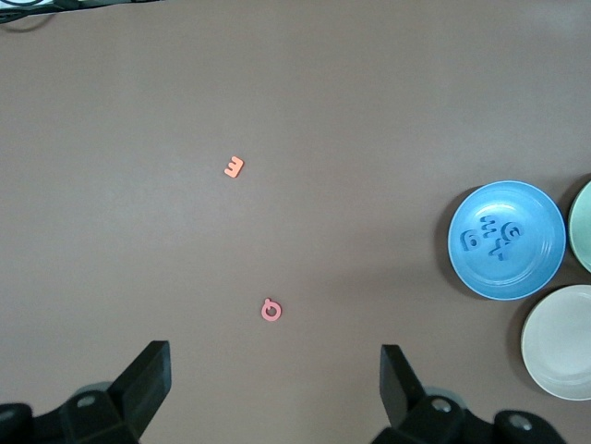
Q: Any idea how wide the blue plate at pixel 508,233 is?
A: 7.6 in.
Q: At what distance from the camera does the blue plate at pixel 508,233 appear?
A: 23.2 in.
